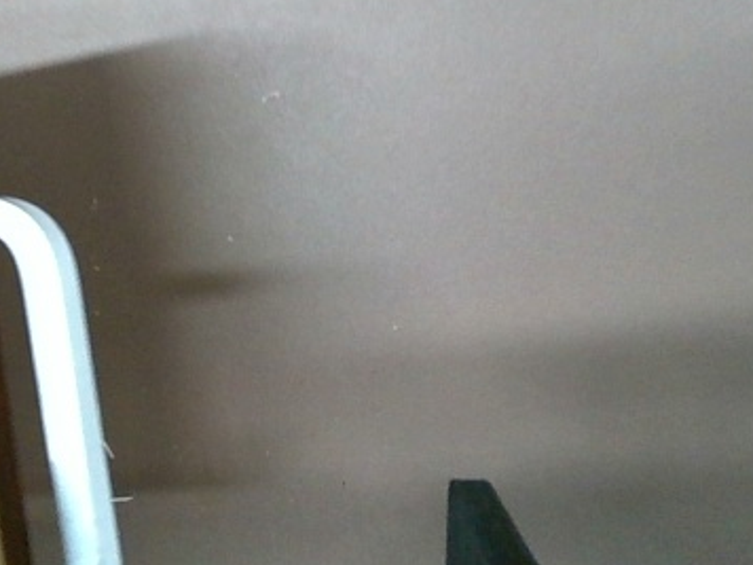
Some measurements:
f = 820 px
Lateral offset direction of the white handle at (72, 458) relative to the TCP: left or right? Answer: Left.
